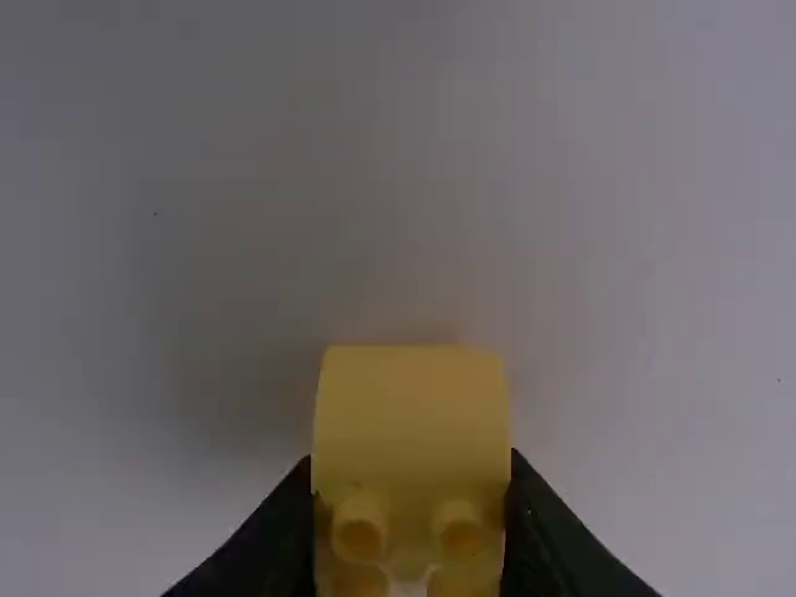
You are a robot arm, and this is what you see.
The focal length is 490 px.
Centering the claw on the pale yellow plastic block at (413, 448) means moving it 0 millimetres right and 17 millimetres up.
The pale yellow plastic block at (413, 448) sits 78 millimetres from the camera.
